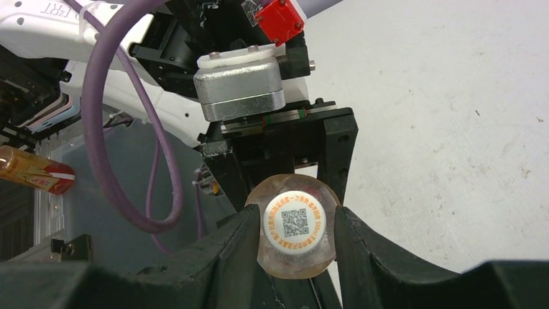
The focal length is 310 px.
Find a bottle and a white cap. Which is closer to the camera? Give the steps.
Bottle: pixel (26, 168), depth ~ 64.9 cm
White cap: pixel (294, 215), depth ~ 14.5 cm
Comparison: 14.5 < 64.9
Closer: white cap
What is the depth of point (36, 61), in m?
0.362
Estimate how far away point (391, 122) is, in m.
0.578
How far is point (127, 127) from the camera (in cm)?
75.6
